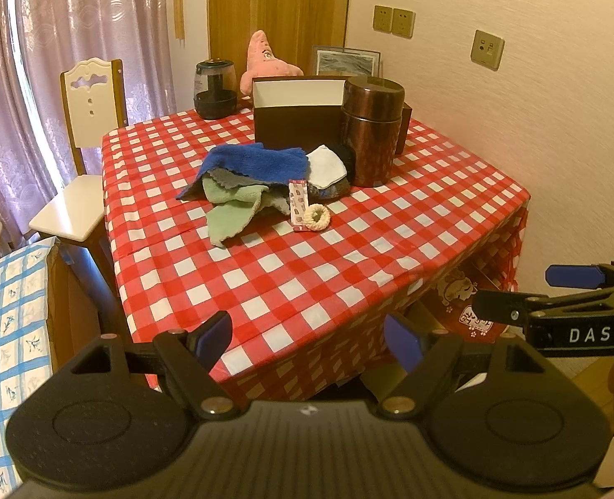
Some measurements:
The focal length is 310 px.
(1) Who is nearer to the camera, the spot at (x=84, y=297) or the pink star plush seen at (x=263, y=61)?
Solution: The pink star plush seen at (x=263, y=61) sits closer.
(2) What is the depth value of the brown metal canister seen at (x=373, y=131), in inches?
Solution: Its depth is about 19.7 inches.
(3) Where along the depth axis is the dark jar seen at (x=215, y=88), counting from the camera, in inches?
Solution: Looks like 29.3 inches.
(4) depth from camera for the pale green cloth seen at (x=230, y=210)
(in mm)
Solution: Around 472 millimeters.
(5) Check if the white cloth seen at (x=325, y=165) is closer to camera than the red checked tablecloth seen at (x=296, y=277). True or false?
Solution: False
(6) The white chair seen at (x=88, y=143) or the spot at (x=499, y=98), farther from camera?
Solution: the white chair seen at (x=88, y=143)
